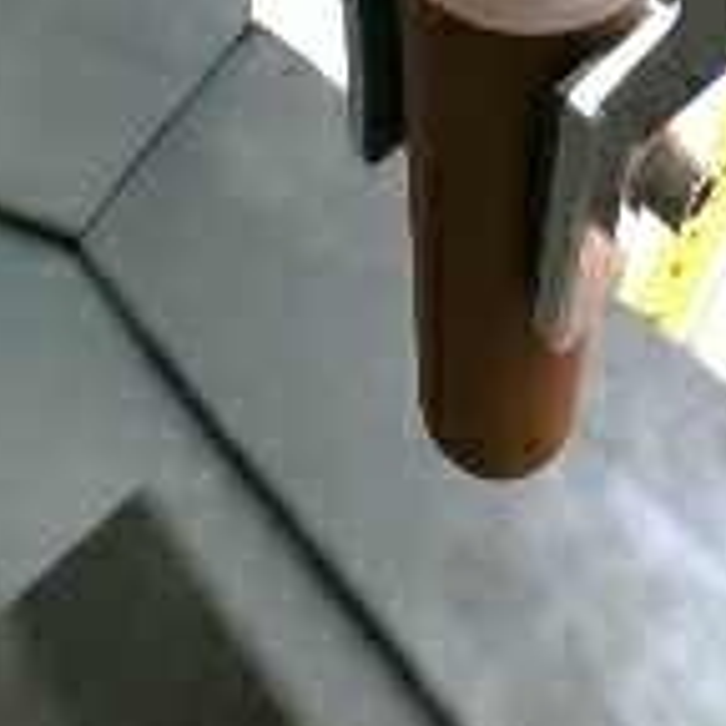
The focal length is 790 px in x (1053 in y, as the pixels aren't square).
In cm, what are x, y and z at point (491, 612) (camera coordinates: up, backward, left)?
(-7.5, -31.2, -5.2)

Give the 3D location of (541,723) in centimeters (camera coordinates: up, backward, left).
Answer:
(-10.0, -28.5, -6.6)

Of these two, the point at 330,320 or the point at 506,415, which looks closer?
the point at 506,415

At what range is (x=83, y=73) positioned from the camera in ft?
1.564

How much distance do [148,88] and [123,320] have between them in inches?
5.50

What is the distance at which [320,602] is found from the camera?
32.5 centimetres

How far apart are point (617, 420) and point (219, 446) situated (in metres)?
0.189

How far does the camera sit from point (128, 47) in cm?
50.7

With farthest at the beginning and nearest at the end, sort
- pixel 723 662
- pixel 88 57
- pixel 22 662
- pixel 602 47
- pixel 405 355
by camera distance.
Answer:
1. pixel 88 57
2. pixel 405 355
3. pixel 723 662
4. pixel 22 662
5. pixel 602 47

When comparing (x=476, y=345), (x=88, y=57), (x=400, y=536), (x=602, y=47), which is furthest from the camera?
(x=88, y=57)

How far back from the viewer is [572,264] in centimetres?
12.7

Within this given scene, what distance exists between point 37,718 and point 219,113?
394 millimetres

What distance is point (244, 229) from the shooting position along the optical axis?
18.06 inches

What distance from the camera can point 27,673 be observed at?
19.1 cm

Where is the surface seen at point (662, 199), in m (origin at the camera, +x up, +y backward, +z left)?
(0.017, -0.109, -0.043)

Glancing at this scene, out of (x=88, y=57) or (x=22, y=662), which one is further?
(x=88, y=57)

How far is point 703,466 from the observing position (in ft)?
1.138

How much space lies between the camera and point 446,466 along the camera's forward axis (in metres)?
0.354

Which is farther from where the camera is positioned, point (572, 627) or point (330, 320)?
point (330, 320)

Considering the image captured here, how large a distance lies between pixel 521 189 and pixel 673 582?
0.733 feet

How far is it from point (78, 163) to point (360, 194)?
0.533 feet

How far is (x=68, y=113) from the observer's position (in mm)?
466

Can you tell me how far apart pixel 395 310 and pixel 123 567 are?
0.755ft
